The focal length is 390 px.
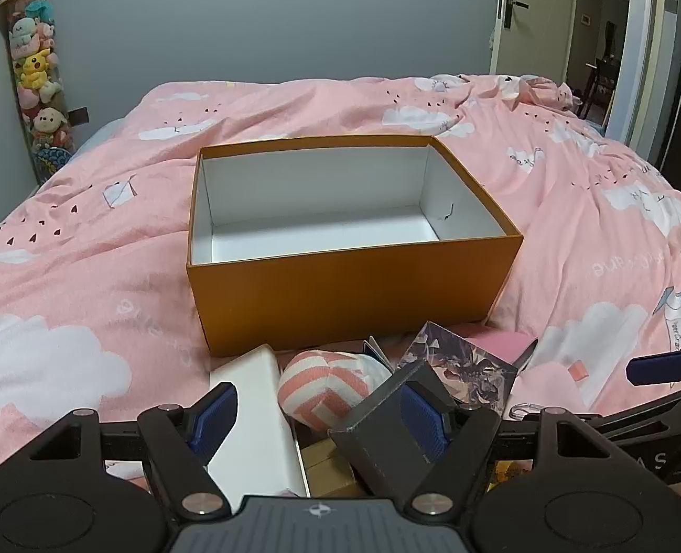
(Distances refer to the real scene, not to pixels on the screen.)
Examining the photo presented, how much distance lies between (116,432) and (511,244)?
338 mm

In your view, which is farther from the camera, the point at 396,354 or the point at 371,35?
the point at 371,35

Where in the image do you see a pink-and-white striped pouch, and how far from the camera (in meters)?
(322, 387), 0.254 meters

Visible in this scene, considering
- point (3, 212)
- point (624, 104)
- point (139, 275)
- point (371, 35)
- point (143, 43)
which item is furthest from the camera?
point (624, 104)

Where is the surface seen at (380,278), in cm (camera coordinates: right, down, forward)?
(3.3, 0.1, 32.1)

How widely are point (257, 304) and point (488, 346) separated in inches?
8.42

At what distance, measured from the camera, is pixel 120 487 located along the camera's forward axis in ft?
0.176

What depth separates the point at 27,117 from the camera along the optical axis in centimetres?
138.7

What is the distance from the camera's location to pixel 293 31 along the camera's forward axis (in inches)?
67.84

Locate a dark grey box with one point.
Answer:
(386, 439)

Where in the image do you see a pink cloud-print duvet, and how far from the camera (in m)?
(55,261), 0.328 m

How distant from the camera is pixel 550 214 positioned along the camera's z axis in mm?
472

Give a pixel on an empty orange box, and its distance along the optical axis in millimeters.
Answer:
(353, 291), 324 millimeters

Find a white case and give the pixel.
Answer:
(253, 417)

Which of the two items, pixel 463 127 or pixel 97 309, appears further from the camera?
pixel 463 127

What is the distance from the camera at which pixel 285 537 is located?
0.048m

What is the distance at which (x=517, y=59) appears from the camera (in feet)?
5.961

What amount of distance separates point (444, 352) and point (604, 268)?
22.2 cm

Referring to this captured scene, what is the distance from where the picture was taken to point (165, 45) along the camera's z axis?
158.7 cm

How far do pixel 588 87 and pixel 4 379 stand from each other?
16.350 ft

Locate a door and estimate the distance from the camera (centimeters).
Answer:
(531,8), 162.1 centimeters

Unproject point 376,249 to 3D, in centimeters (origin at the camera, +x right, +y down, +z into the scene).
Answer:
(2.8, -2.1, 30.0)

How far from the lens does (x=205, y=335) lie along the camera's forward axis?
31.8cm
